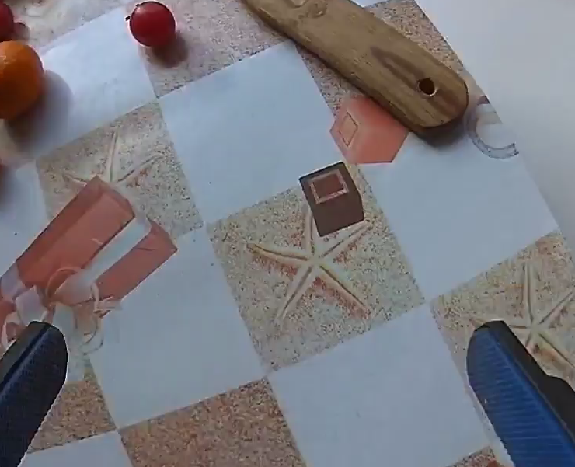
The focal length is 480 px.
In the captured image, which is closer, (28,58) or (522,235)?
(522,235)

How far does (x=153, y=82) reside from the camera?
0.204 metres

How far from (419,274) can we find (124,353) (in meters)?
0.110

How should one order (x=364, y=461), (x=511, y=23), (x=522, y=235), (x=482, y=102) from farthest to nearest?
1. (x=511, y=23)
2. (x=482, y=102)
3. (x=522, y=235)
4. (x=364, y=461)

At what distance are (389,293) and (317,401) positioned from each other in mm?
45

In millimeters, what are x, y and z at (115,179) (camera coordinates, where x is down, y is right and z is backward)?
(-22, -71, -188)

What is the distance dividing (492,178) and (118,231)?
0.487ft

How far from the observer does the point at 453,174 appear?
0.177 meters

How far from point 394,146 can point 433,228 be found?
0.037m

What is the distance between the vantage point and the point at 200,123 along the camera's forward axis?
0.194 m

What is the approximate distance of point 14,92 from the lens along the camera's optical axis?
0.628 feet

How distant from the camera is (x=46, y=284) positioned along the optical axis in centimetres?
17.4

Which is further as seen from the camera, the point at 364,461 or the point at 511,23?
the point at 511,23

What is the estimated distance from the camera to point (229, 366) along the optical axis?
160 mm

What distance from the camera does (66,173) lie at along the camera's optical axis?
7.49 inches

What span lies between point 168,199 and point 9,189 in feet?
0.258

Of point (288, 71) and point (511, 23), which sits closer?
point (288, 71)

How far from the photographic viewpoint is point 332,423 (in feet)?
0.493

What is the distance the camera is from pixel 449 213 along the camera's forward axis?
172 millimetres

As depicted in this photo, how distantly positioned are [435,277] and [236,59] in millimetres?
127

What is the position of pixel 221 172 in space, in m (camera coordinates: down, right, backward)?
(-0.024, -0.026, -0.186)

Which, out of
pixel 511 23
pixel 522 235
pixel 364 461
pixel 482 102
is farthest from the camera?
pixel 511 23

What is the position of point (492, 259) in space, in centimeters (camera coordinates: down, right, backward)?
(1.1, 7.5, -16.3)
